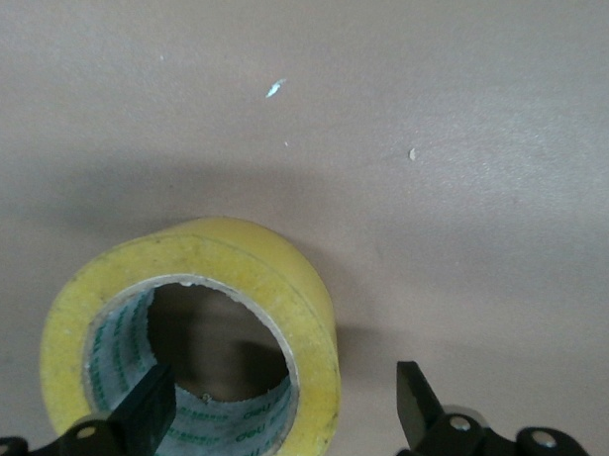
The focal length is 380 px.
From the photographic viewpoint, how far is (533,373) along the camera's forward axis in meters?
0.164

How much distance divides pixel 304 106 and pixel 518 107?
85 mm

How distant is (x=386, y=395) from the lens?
17.0 cm

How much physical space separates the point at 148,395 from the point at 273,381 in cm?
6.6

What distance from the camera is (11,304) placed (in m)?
0.173

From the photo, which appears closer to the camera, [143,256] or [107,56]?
[143,256]

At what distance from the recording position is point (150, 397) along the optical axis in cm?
12.7

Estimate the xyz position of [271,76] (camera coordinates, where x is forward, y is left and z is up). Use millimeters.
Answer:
(154, 13, 61)

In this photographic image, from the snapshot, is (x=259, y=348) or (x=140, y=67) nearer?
(x=140, y=67)

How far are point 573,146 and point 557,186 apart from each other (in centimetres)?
1.7

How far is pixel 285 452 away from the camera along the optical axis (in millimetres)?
137

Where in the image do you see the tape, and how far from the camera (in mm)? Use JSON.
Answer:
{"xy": [280, 279], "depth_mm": 125}

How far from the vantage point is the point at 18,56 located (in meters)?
0.159

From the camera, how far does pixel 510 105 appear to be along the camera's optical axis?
15.0cm

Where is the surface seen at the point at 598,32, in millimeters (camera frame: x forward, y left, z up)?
(145, -113, 76)

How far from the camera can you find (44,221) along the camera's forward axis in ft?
0.549

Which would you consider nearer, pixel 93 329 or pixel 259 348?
pixel 93 329

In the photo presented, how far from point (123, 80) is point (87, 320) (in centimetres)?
9.5
